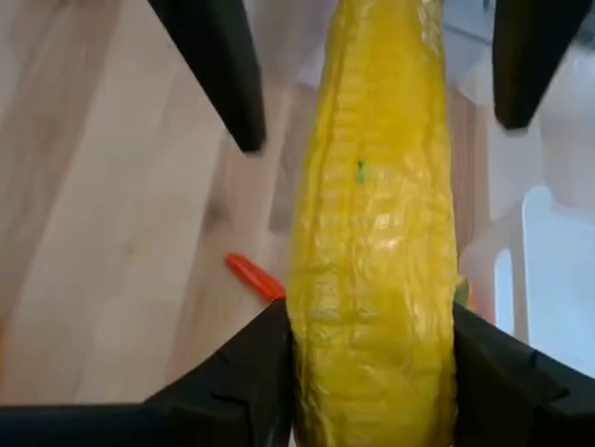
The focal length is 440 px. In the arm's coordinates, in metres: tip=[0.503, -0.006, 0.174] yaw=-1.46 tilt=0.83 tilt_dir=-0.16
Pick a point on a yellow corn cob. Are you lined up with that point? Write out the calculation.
Yellow corn cob: at (372, 282)
Spot straight below the gripper: (362, 316)
Offset right in the picture ≈ -0.008 m, after correcting for the viewing angle (in raw pixels, the point is right of the landing spot)
Offset up in the picture ≈ -0.001 m
Picture right, in the arm's axes = (cos(yaw), sin(yaw)) = (cos(-1.46), sin(-1.46)) = (0.111, -0.994)
Picture up, in the arm's axes = (-sin(yaw), cos(yaw)) = (0.994, 0.111)
Move = offset right × picture right + offset up × picture up = -0.008 × (0.111, -0.994) + (-0.001) × (0.994, 0.111) = (-0.002, 0.008) m
New position = tip + move = (0.503, -0.006) + (-0.002, 0.008) = (0.501, 0.002) m
Length of the move = √((-0.002)² + 0.008²) = 0.008 m
Lined up (within 0.02 m)? 0.008 < 0.02, so yes
